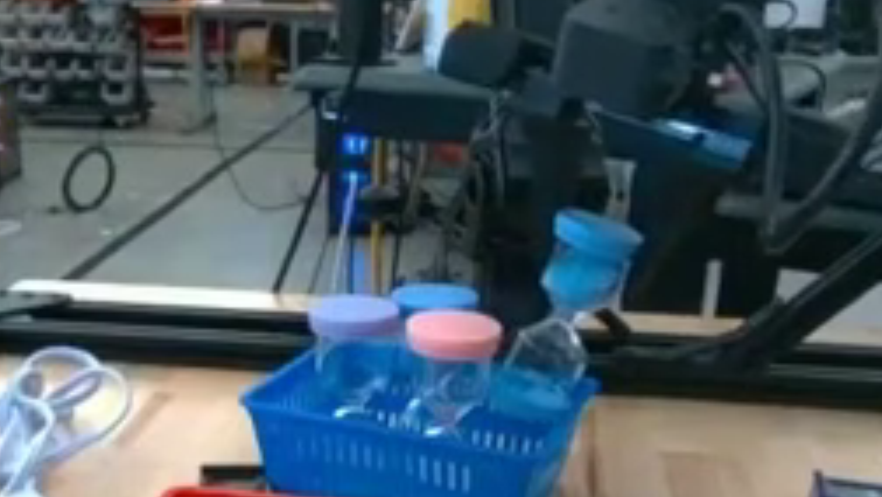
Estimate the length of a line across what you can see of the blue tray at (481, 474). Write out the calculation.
Actual size ≈ 15.0 cm
Edges: (254, 421), (564, 451)
Size in pixels = √((564 - 254)² + (451 - 421)²) = 311 px
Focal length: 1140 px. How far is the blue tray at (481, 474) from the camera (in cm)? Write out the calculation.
Depth = focal length · actual size / size in pixels = 1140 · 15.0 / 311 = 55.0 cm
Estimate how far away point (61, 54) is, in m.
5.029
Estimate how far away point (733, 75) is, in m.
0.475
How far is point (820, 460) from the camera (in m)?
0.633
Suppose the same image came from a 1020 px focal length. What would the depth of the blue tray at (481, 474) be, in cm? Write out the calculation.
Depth = focal length · actual size / size in pixels = 1020 · 15.0 / 311 = 49.2 cm
